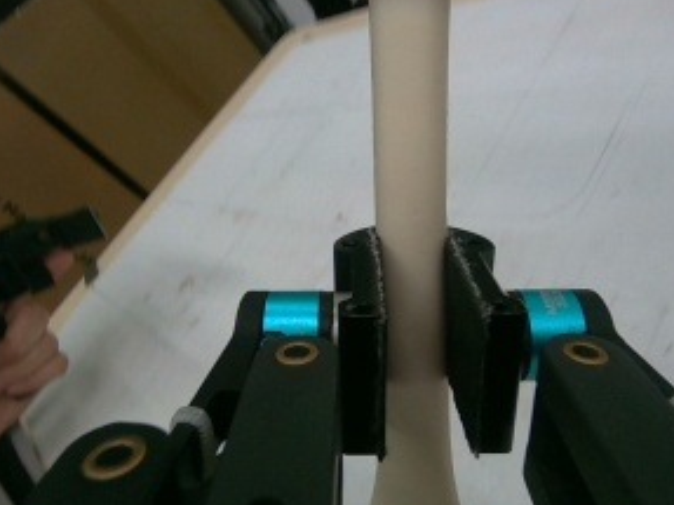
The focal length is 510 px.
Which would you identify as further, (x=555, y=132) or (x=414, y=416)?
(x=555, y=132)

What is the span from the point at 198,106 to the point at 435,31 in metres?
2.082

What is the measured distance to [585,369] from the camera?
0.062 m

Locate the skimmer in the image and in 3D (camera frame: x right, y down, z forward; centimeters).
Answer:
(407,113), at (1.2, -2.3, 8.4)

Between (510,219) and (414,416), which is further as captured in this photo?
(510,219)

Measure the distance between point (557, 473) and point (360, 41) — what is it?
53.7 centimetres

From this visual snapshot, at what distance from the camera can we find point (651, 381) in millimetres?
60

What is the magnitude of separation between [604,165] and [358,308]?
0.227 meters

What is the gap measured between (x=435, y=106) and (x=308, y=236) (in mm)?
289

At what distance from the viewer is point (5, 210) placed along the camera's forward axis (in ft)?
5.728

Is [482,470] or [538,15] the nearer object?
[482,470]

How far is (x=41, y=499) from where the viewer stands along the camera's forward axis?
0.048m

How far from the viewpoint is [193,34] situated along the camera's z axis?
1.951m

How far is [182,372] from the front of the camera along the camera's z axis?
0.361 m

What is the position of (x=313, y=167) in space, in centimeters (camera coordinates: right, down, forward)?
(-1.9, -7.1, 42.9)

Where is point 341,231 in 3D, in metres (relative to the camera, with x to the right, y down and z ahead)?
(0.004, -0.014, 0.349)

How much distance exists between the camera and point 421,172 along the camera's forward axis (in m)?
0.084

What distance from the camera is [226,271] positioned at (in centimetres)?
41.0
